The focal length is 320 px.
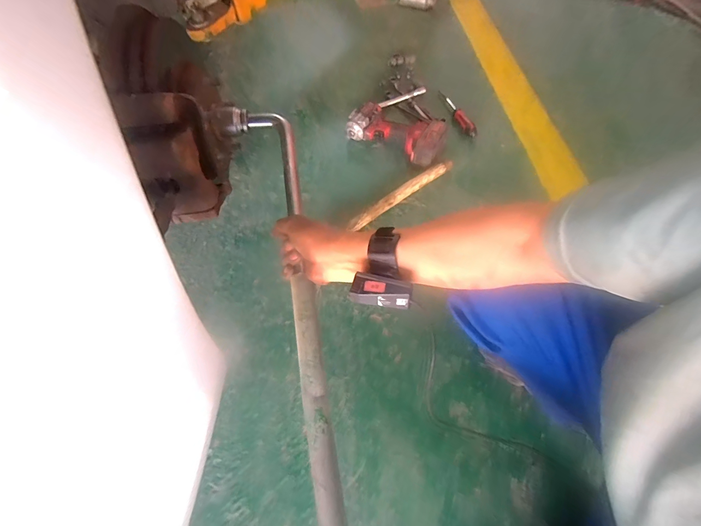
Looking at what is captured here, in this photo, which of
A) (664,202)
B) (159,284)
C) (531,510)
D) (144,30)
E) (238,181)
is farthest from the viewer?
(238,181)

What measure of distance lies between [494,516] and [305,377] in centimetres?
44.3

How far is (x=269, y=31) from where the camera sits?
3.921 ft

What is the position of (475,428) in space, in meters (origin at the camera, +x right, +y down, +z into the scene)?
(0.239, 0.317, 0.614)

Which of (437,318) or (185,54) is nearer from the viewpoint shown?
(185,54)

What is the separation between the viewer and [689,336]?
196 mm

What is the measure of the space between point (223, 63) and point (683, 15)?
1608 millimetres

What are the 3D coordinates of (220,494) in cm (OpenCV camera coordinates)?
(-23.7, 42.2, 58.5)

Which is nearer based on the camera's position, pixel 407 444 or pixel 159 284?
pixel 407 444

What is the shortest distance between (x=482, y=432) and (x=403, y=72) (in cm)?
104.4

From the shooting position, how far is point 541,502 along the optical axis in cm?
56.0

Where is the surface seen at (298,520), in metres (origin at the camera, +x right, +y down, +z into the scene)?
(-0.092, 0.456, 0.569)

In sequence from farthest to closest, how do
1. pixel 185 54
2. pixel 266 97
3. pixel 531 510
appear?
1. pixel 266 97
2. pixel 531 510
3. pixel 185 54

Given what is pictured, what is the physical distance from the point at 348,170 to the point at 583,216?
2.384ft

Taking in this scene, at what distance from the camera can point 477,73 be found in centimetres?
110.4

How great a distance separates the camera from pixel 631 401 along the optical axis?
9.89 inches

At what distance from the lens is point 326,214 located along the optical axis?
862mm

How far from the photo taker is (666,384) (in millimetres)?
216

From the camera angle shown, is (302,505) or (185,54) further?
(302,505)

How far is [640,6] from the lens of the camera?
116.2cm

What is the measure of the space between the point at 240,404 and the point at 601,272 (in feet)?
2.080

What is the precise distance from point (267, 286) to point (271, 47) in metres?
0.947

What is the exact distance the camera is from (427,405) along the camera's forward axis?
0.636 meters
